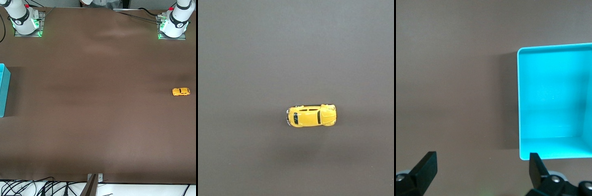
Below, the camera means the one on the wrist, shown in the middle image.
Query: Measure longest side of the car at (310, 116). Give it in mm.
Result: Somewhere around 109 millimetres.
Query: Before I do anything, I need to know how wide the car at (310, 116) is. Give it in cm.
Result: Close to 4.4 centimetres.
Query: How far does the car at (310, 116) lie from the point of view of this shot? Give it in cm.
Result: Approximately 50.6 centimetres.
